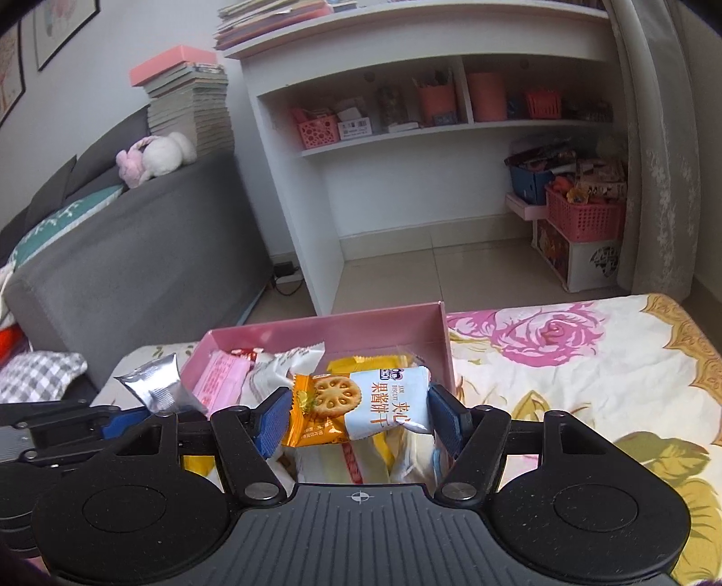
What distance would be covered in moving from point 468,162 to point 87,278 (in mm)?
1104

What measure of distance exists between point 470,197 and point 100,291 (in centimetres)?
110.7

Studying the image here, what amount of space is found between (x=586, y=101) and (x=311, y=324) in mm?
1024

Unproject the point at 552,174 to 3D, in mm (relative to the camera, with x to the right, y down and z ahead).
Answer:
(533, -387, 779)

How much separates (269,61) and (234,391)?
0.664 meters

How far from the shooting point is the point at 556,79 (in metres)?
0.753

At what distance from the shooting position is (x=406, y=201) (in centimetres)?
111.5

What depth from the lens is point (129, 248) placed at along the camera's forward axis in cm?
54.8

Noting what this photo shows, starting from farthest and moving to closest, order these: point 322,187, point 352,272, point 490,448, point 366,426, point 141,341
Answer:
point 352,272, point 322,187, point 141,341, point 366,426, point 490,448

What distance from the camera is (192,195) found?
0.752 metres

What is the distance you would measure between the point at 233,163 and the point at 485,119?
776mm

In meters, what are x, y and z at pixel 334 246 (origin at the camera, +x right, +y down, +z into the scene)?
(-0.094, -0.222, 1.125)

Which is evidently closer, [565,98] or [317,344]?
[317,344]

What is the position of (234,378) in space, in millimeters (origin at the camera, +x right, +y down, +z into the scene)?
(-103, 54, 256)

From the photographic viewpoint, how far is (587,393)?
8.73 inches

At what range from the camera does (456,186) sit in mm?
1067

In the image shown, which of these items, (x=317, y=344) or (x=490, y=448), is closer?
(x=490, y=448)

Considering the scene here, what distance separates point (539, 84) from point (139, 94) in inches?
54.69

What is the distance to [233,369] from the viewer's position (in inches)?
10.42

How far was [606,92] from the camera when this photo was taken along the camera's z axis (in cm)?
63.9

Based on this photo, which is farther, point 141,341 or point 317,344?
point 141,341

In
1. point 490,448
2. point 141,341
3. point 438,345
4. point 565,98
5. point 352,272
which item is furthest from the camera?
point 352,272

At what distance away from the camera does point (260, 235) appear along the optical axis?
3.662 feet
